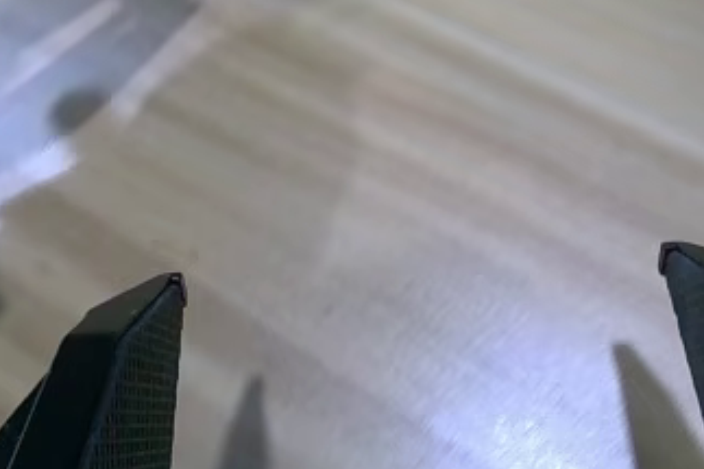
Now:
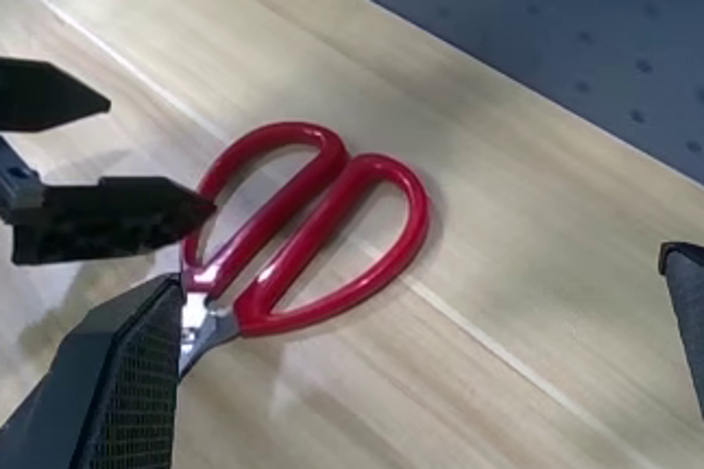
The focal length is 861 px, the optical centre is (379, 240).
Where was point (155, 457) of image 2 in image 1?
on the gripper
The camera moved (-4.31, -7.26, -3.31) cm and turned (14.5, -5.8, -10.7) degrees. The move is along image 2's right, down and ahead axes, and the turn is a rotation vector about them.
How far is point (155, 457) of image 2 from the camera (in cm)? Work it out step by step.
Same point in image 1: it moves with the camera, so can't triangulate
Depth ~ 10.9 cm
